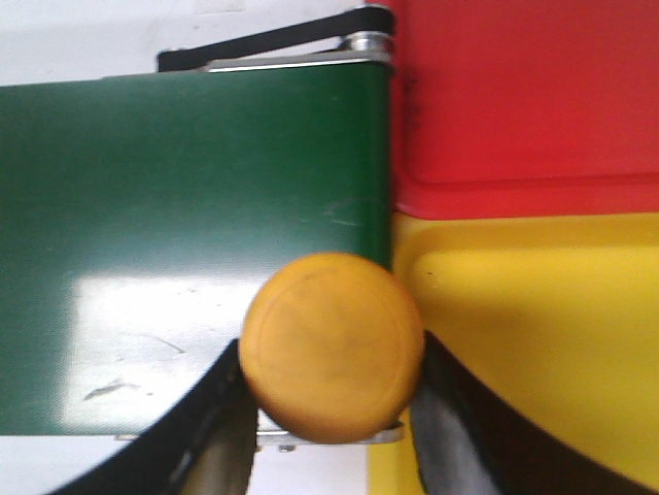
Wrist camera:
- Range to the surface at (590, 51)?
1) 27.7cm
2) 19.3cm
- 1) 27.7cm
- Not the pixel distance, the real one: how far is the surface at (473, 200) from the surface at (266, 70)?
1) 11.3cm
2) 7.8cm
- 1) 11.3cm
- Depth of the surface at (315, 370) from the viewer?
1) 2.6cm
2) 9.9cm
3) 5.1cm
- 2) 9.9cm
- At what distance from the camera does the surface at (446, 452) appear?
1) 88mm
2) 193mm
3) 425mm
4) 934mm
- 1) 88mm
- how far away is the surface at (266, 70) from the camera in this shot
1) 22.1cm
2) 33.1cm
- 1) 22.1cm
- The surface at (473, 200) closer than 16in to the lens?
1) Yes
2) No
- 1) Yes
